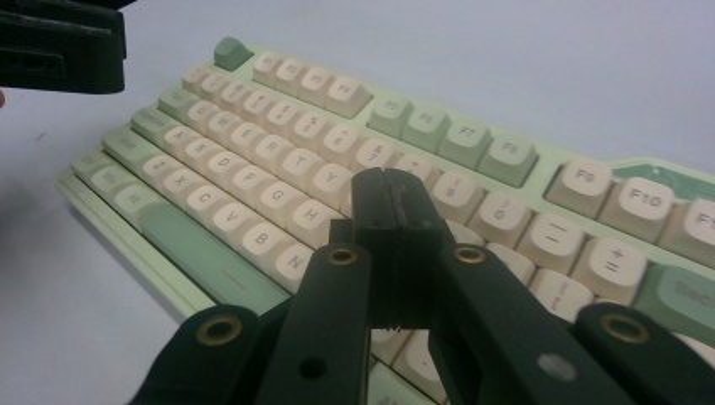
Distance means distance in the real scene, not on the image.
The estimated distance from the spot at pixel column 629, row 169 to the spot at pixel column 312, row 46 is 23.2 centimeters.
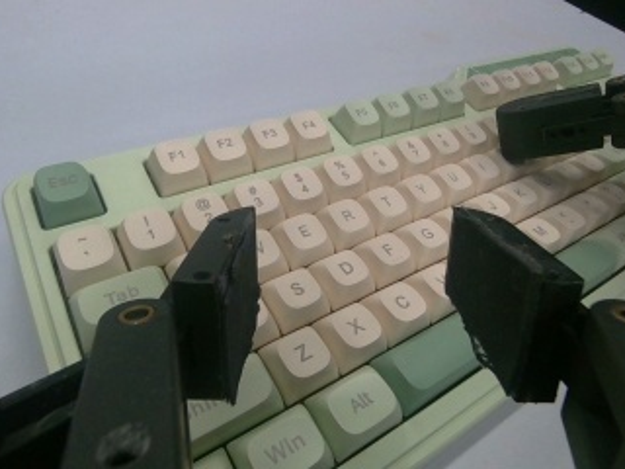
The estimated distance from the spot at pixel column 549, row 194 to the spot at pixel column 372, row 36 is 21.3 centimeters.
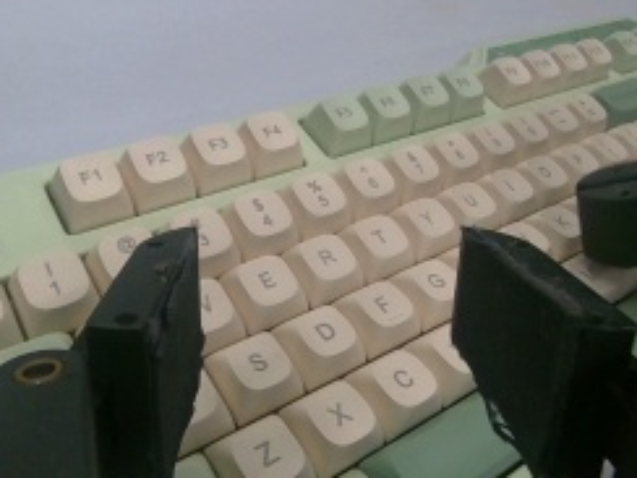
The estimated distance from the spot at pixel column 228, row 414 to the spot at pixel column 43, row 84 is 17.7 centimeters.
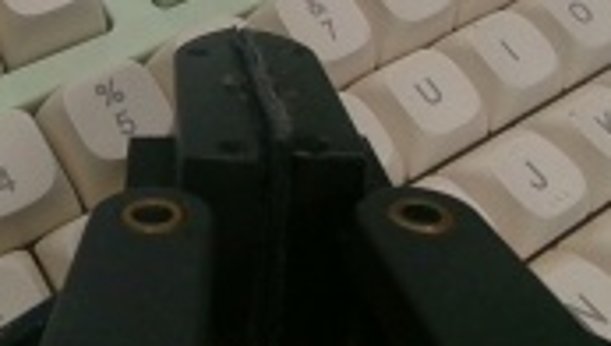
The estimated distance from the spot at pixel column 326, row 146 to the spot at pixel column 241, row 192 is 1.0 centimeters.
